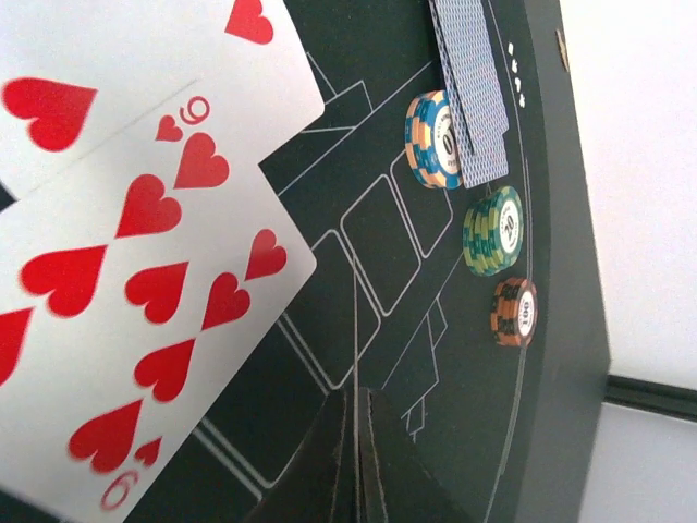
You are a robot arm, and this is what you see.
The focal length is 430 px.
**Point x=248, y=343 is how far from the camera? Report lengths in cm. A rough figure will do. Return JSON.**
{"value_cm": 12}

**camera to point x=230, y=345 distance pls
Report lengths in cm. A rough figure will do. Return JSON.**
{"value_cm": 11}

**Seen from the camera, which is farther off, point x=59, y=226 or point x=612, y=135? Return JSON.**
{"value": "point x=612, y=135"}

**How far is point x=169, y=291 away from point x=248, y=343? Report lengths in cm. A rough figure will do. Return JSON.**
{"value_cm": 3}

**Depth of point x=131, y=286 from the viewer? Report lengths in cm. A rough figure will do. Return JSON.**
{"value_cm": 9}

**Depth reading at point x=90, y=450? Report lengths in cm. A rough figure will do. Return JSON.**
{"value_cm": 9}

**the depth at point x=169, y=291? Report lengths in cm. A rough figure will do. Return JSON.**
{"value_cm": 10}

